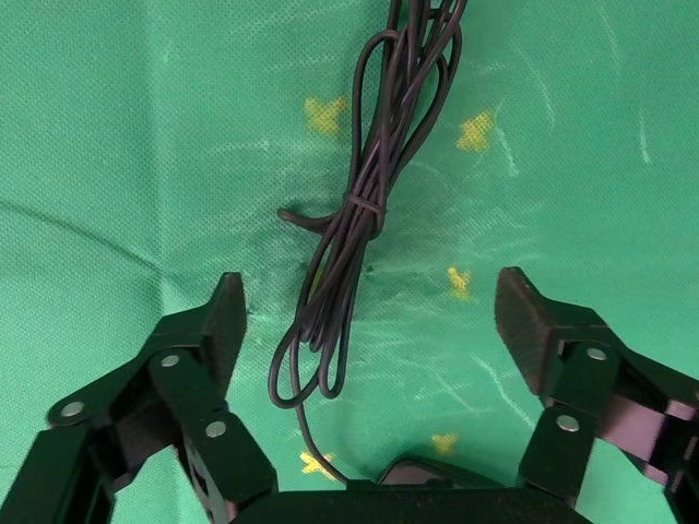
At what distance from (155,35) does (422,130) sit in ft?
0.329

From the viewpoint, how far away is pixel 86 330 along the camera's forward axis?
0.192 meters

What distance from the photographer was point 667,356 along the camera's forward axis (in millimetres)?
243

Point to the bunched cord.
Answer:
[367, 209]

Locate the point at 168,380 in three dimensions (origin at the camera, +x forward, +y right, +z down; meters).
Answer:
(0.100, -0.038, 0.025)

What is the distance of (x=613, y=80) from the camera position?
0.638ft

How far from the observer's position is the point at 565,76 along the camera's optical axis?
191mm

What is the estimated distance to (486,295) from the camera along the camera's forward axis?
0.216m

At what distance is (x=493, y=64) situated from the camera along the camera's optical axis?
7.28 inches

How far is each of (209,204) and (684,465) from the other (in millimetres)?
164

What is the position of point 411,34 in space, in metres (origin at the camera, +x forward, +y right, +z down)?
(0.162, 0.021, -0.077)

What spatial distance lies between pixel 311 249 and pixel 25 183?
0.358 ft

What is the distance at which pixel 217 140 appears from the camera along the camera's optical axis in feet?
0.584

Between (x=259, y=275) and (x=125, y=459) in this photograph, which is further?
(x=259, y=275)

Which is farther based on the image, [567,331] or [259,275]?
[259,275]

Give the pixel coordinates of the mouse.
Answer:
(431,474)

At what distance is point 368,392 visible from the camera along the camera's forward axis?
22.3cm

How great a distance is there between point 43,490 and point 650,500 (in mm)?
318
